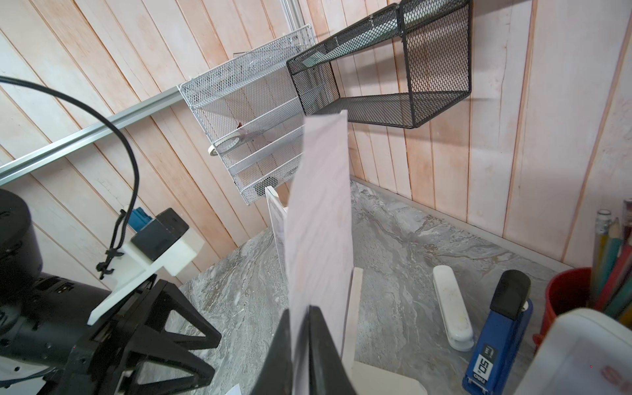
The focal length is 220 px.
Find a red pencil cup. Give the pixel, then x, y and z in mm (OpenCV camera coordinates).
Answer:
(564,297), at (274, 100, 231)

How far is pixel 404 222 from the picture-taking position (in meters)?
0.51

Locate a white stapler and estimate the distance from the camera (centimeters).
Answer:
[451,308], 30.9 centimeters

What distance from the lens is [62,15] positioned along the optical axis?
44.4cm

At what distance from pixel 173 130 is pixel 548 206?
0.77 meters

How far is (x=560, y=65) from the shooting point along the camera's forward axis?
26.1cm

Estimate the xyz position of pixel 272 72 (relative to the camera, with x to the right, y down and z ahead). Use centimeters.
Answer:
(-7.9, -29.0, 56.1)

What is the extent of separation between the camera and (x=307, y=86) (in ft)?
1.85

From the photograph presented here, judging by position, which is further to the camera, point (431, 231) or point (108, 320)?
point (431, 231)

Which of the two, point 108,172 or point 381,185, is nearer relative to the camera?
point 108,172

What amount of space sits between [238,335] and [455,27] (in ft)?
2.00

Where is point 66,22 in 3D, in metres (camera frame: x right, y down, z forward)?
(-0.483, -0.329, 0.448)

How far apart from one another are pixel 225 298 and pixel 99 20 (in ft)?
2.10

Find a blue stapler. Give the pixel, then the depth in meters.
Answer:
(495,336), 0.262 meters

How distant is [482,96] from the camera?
1.136 ft

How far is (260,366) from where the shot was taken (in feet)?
1.28

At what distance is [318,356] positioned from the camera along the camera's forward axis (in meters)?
0.07

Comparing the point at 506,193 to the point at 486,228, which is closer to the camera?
the point at 506,193

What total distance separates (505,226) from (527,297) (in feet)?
0.56

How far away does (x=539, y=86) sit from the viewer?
285 mm
